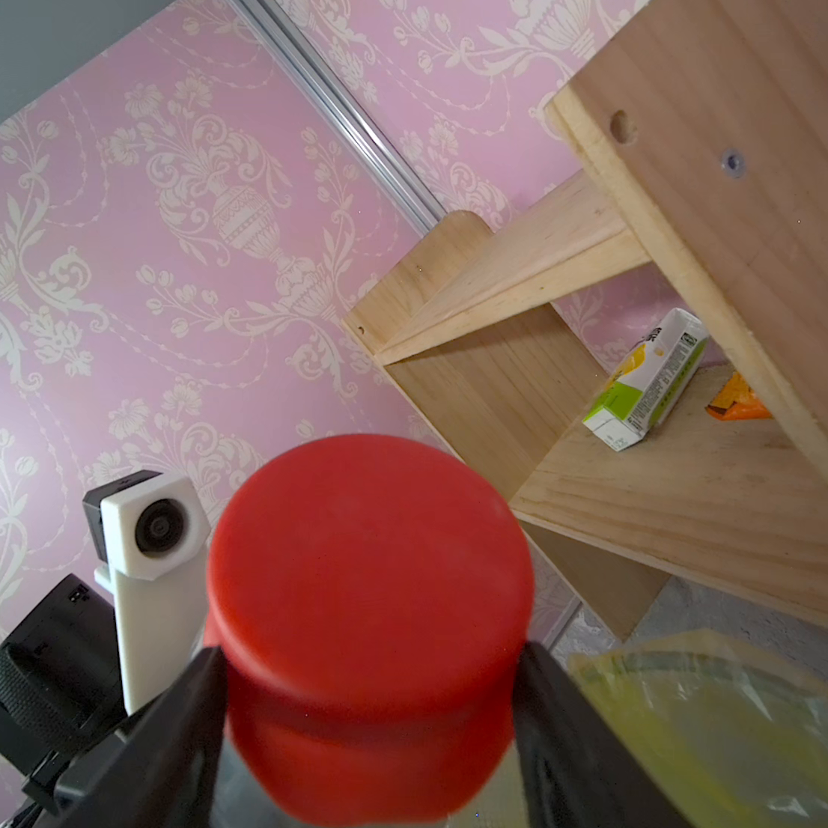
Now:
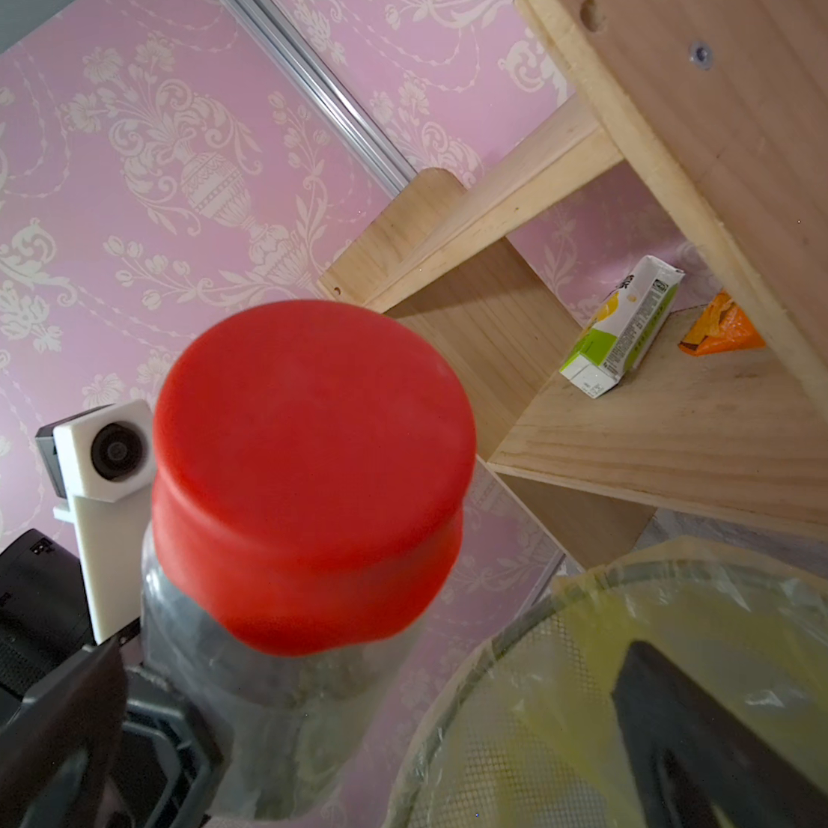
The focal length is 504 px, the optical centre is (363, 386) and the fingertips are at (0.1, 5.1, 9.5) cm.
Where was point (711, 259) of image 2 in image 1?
[739, 362]
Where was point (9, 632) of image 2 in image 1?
[43, 682]
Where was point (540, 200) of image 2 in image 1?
[566, 284]
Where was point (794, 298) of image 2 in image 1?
[825, 408]
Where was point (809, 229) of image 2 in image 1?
out of view
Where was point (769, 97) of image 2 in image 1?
[802, 203]
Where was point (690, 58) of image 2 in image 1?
[721, 166]
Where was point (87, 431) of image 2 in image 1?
[133, 510]
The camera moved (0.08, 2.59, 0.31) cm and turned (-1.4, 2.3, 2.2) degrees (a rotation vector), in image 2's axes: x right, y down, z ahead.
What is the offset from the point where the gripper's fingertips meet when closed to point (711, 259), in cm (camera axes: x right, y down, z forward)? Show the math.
In image 1: (739, 362)
Lens distortion: small, but non-square pixels can throw off triangulation
Depth ≈ 18.6 cm
Right of the camera ≈ 12.8 cm
Down from the camera ≈ -4.4 cm
Offset = (right, down, depth) − fingertips = (12.8, -4.4, 18.6) − (0.1, 5.1, 9.5) = (12.7, -9.5, 9.1) cm
Would closing now pinch that exact spot? no
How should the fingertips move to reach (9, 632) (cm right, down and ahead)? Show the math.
In image 1: (43, 682)
Lens distortion: small
Corrected for the turn = (43, 682) rotated by (1.4, -2.3, -2.2) degrees = (30, 686)
Shift in y = 686 − 632 = 54 px
Pixels from centre = 686 − 386 = 300 px
Depth = (focal length × move down − pixels from centre × move ahead) / shift = (504 × 2.59 − 300 × 0.31) / 54 = (1305.36 − 93) / 54 = 1212.36 / 54 = 22.5 cm
Right of the camera ≈ -15.8 cm
Down from the camera ≈ 10.3 cm
Offset = (right, down, depth) − fingertips = (-15.8, 10.3, 22.5) − (0.1, 5.1, 9.5) = (-15.9, 5.2, 13.0) cm
Would closing now pinch that exact spot? no
